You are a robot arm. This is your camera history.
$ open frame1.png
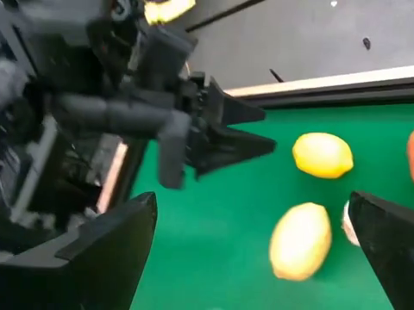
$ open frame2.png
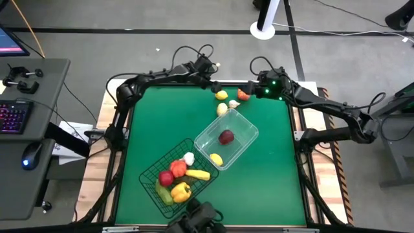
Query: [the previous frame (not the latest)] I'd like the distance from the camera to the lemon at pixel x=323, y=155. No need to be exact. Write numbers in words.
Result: Two hundred eighty-six millimetres
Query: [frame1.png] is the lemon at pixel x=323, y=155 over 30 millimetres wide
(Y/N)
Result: Y
